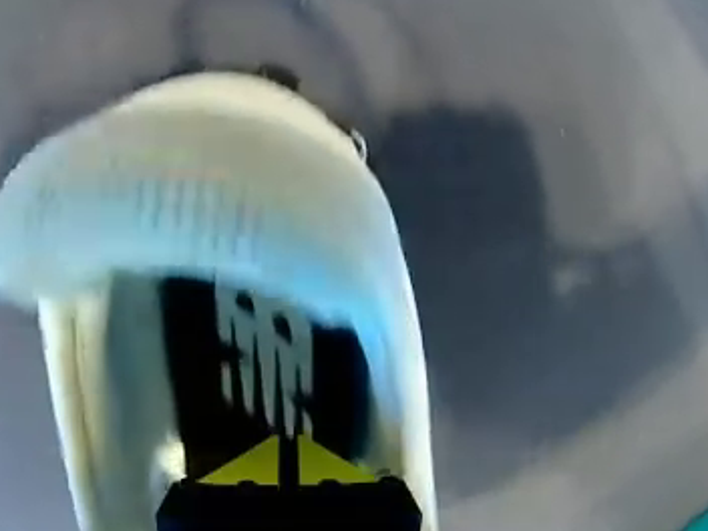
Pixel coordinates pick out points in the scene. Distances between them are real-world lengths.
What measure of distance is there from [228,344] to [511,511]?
7.51 inches

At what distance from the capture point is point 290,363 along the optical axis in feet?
0.362

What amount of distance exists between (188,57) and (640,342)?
0.852ft

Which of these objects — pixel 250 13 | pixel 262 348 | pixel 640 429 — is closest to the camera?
pixel 262 348

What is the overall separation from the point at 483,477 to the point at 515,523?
2.13 inches

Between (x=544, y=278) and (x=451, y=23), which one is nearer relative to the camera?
(x=451, y=23)

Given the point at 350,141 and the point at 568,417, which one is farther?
the point at 568,417

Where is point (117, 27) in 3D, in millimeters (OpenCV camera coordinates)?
(-86, -93, 125)

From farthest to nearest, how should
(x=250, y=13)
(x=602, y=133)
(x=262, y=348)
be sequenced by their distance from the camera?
(x=602, y=133), (x=250, y=13), (x=262, y=348)

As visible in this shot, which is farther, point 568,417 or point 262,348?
point 568,417

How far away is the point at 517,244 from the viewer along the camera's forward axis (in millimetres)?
170

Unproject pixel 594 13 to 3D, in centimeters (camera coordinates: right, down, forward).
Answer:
(13.0, -12.8, 16.5)

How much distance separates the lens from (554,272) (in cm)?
17.7

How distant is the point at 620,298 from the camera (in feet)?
0.620

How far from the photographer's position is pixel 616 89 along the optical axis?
0.567ft

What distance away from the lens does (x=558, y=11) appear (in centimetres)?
16.1

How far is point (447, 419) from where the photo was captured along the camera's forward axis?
0.176 meters

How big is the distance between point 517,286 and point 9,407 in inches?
9.11

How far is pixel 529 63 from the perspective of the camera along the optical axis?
161 millimetres

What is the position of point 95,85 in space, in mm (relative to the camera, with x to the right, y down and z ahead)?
(-93, -69, 127)

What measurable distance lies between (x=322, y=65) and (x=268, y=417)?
12.1cm

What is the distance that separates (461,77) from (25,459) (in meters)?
0.258

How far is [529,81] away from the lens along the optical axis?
0.531 ft
